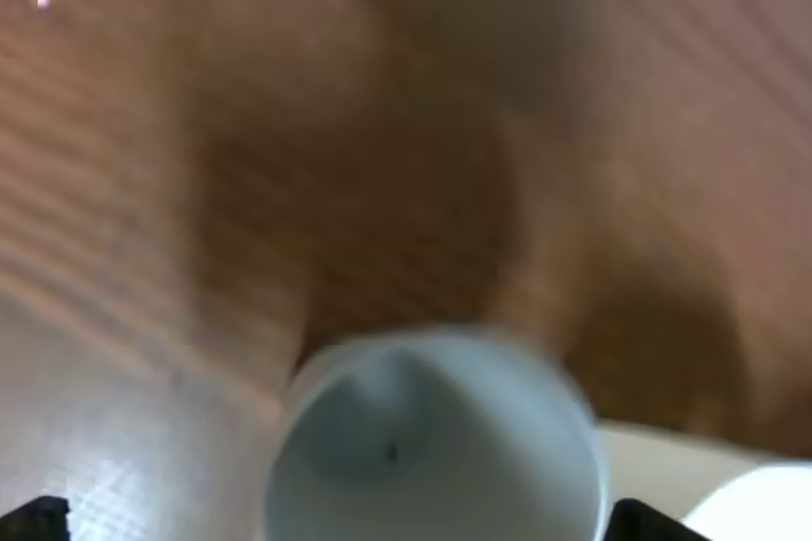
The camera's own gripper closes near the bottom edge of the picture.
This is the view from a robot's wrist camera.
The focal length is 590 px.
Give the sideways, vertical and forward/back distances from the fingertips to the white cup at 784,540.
Right by 115 millimetres, down by 40 millimetres, forward by 36 millimetres.
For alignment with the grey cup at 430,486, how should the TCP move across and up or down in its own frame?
Right by 34 millimetres, down by 61 millimetres.
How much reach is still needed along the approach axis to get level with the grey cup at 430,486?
80 millimetres.
